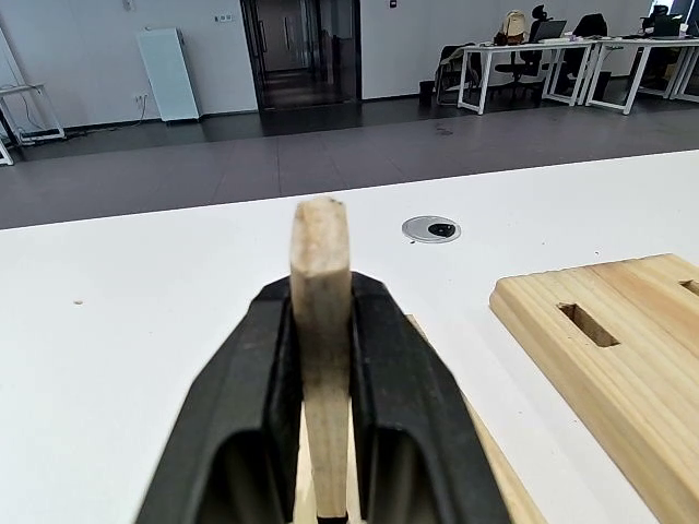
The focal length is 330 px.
- What's nearer the camera in this picture, the spot at pixel (443, 270) or the stick at (319, 251)?
- The stick at (319, 251)
- What's the distance between the stick at (319, 251) and the spot at pixel (303, 287)?
- 0.8 cm
- How far does the spot at pixel (463, 328) lie from the point of view of this shot?
- 21.9 cm
- Estimate how far from the lens the spot at pixel (303, 287) is.
- 6.7 cm
- Tell me the distance from the viewpoint to the spot at pixel (451, 395).
- 5.8 cm
- Tell me the distance from the viewpoint to the spot at pixel (591, 412).
- 15.2 cm
- Pick the farther one: the spot at pixel (644, 311) or the spot at pixel (488, 495).
- The spot at pixel (644, 311)
